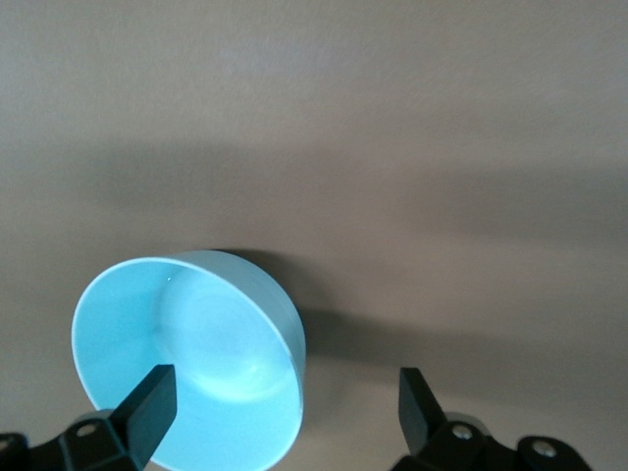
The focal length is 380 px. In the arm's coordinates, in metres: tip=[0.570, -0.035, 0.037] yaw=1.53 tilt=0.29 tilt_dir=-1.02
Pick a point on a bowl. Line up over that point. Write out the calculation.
Bowl: at (197, 364)
Where the gripper would land: (296, 364)
Offset right in the picture: about -0.073 m
Offset up in the picture: about -0.033 m
Picture right, in the arm's axes = (cos(yaw), sin(yaw)) = (cos(1.53), sin(1.53)) = (0.041, 0.999)
Picture up, in the arm's axes = (-sin(yaw), cos(yaw)) = (-0.999, 0.041)
Move = offset right * picture right + offset up * picture up = -0.073 * (0.041, 0.999) + (-0.033) * (-0.999, 0.041) = (0.030, -0.074) m
Goal = tip + move = (0.570, -0.035) + (0.030, -0.074) = (0.600, -0.109) m
Distance to move = sqrt(0.030^2 + (-0.074)^2) = 0.080 m
Lined up to begin with (within 0.02 m)? 0.080 >= 0.02, so no
